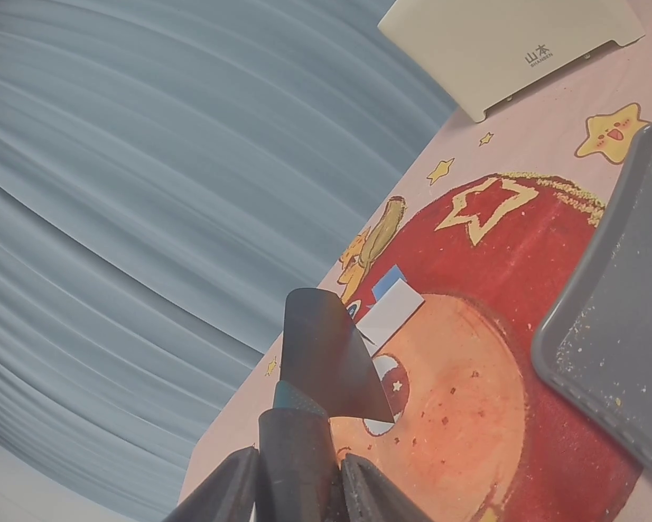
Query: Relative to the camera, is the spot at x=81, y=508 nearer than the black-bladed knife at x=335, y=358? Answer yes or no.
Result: no
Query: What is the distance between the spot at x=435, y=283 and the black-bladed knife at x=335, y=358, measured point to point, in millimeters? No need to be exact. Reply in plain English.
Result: The distance of the spot at x=435, y=283 from the black-bladed knife at x=335, y=358 is about 113 millimeters.
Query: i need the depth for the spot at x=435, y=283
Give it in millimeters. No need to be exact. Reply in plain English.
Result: Looking through the camera, the spot at x=435, y=283 is about 213 millimeters away.
